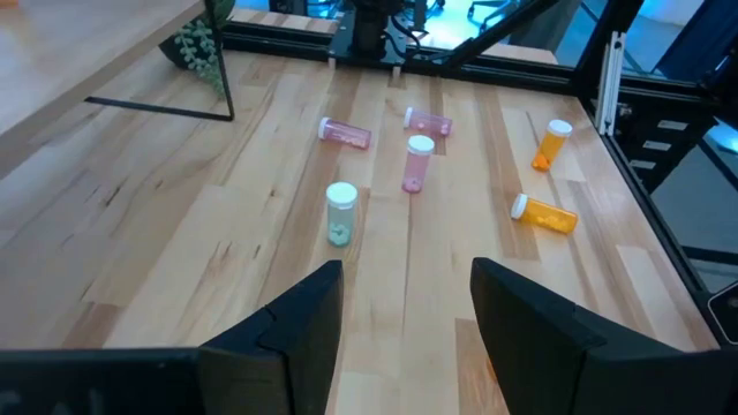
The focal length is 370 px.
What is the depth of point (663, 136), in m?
0.647
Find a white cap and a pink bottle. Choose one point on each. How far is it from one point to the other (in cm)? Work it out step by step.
White cap: at (341, 194), depth ~ 31.8 cm
Pink bottle: at (334, 131), depth ~ 46.1 cm
Gap in the image plane ~ 8.6 cm
Depth gap = 46.1 - 31.8 = 14.3 cm
Distance = sqrt(gap in the image plane**2 + depth gap**2) = sqrt(8.6**2 + 14.3**2) = 16.7 cm
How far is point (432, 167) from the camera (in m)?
0.456
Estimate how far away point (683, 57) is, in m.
2.770
